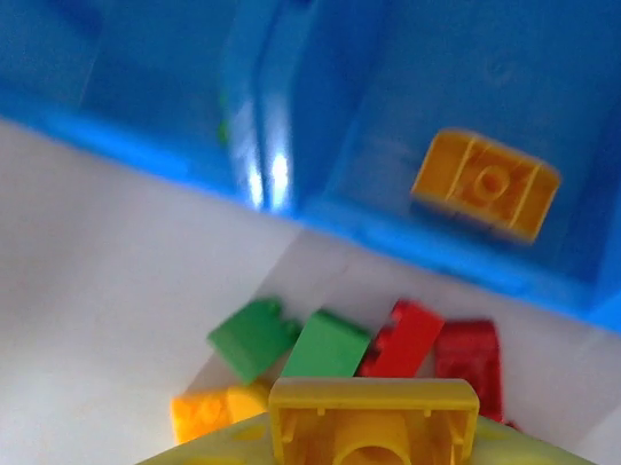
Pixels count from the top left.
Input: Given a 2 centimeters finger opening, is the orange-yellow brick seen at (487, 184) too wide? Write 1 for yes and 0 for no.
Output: 1
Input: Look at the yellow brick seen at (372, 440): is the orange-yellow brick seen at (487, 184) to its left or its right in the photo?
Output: right
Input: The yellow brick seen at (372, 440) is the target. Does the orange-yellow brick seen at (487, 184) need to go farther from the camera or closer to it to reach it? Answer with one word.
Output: closer
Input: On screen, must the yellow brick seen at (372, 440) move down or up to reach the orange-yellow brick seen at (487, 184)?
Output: up
